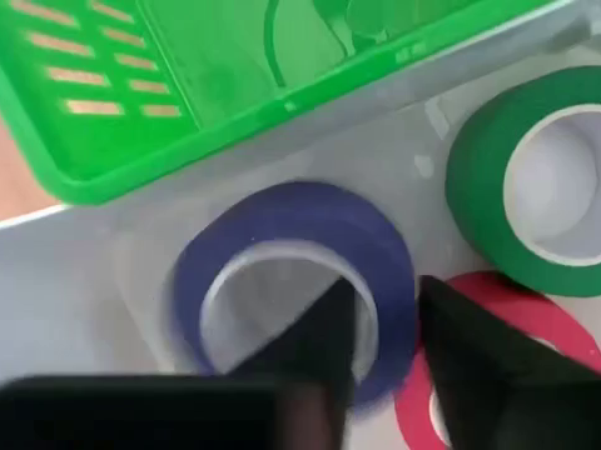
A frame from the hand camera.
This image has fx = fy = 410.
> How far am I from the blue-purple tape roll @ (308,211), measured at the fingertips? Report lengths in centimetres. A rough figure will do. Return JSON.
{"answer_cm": 3}
